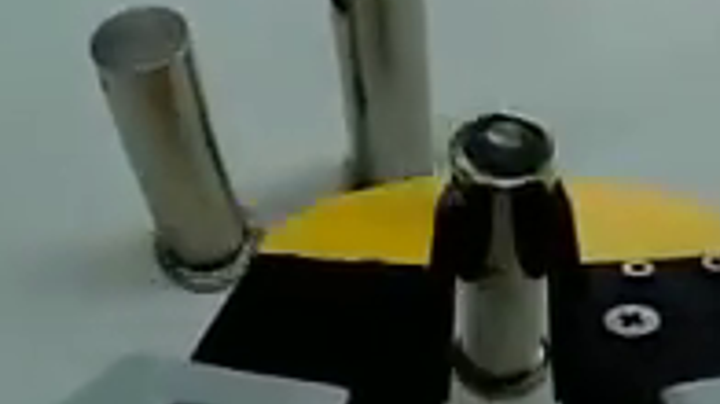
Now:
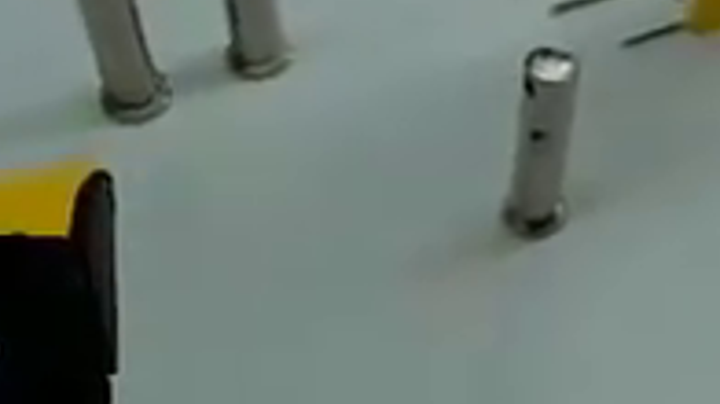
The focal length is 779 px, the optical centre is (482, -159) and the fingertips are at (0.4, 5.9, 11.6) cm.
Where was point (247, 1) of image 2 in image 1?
[382, 101]
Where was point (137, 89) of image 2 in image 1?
[212, 242]
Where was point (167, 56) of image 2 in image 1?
[254, 182]
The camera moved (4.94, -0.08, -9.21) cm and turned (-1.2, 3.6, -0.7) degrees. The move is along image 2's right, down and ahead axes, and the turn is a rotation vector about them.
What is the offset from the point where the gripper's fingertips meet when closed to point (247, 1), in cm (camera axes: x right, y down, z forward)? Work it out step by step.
In image 1: (382, 101)
Lens distortion: too large to triangulate
Depth by eye ~ 25.2 cm
Right of the camera ~ -8.0 cm
Down from the camera ~ 5.4 cm
From the fingertips = (right, down, depth) - fingertips = (-8.0, 5.4, 25.2) - (0.4, 5.9, 11.6) = (-8.4, -0.5, 13.6) cm
Would closing now pinch that exact spot? no
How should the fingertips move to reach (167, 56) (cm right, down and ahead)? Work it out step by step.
In image 1: (254, 182)
Lens distortion: significant, but it mostly cancels in the depth
Without the rotation = (254, 182) rotated by (1.2, -3.6, 0.7) degrees = (198, 166)
Shift in y = 166 - 56 = 110 px
Pixels from centre = 166 - (-159) = 325 px
Depth = (focal length * move down - pixels from centre * move ahead) / shift = (779 * (-0.08) - 325 * (-9.21)) / 110 = (-62.32 - (-2993.25)) / 110 = 2930.93 / 110 = 26.6 cm
Right of the camera ~ -11.8 cm
Down from the camera ~ 8.0 cm
From the fingertips = (right, down, depth) - fingertips = (-11.8, 8.0, 26.6) - (0.4, 5.9, 11.6) = (-12.2, 2.1, 15.0) cm
Would closing now pinch that exact spot? no
